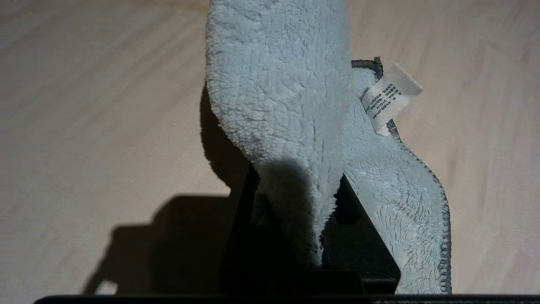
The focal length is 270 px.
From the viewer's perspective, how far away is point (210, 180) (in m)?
0.139

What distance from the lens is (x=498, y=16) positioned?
0.680ft

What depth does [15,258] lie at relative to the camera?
0.118 m

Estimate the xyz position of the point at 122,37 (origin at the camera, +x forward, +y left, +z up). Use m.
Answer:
(0.156, 0.086, 0.067)

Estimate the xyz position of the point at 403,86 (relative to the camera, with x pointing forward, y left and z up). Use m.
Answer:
(0.134, -0.065, 0.033)

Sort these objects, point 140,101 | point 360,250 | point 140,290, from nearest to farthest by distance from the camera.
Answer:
point 360,250 → point 140,290 → point 140,101

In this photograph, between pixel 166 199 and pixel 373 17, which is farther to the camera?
pixel 373 17

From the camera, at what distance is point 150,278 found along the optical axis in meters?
0.123

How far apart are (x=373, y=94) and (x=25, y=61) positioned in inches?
7.30

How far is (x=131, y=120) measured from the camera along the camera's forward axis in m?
0.143

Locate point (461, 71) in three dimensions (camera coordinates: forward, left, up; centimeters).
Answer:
(18.6, -13.1, 5.6)

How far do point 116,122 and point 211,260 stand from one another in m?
0.086

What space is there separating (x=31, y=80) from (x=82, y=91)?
0.084ft

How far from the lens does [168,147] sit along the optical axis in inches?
5.57

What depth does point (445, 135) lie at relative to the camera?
16.8 cm

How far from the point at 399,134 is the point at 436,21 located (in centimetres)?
10.1

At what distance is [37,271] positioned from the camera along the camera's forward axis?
0.118 m

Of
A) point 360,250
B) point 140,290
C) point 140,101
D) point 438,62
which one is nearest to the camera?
point 360,250

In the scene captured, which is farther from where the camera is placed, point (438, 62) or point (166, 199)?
point (438, 62)

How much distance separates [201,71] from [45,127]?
8.3 centimetres

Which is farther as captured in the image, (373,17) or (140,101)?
(373,17)

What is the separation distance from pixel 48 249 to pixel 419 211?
0.172 m

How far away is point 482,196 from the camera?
159 mm
